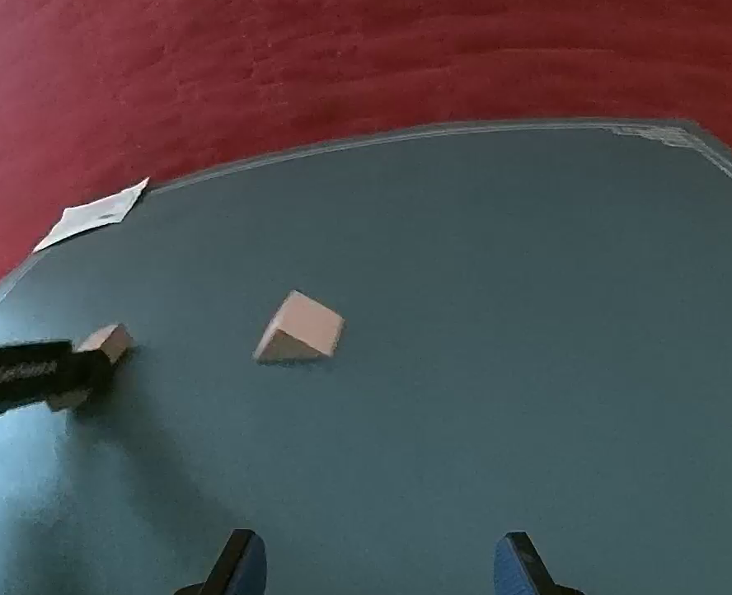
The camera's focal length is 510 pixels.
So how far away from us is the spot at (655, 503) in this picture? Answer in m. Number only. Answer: 0.143
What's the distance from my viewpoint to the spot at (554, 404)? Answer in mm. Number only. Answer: 191
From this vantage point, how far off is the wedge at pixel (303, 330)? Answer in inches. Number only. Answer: 9.4
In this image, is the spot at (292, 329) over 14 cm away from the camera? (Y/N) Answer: Y
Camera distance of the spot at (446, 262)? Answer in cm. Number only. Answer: 29.6
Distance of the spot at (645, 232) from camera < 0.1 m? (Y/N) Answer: N
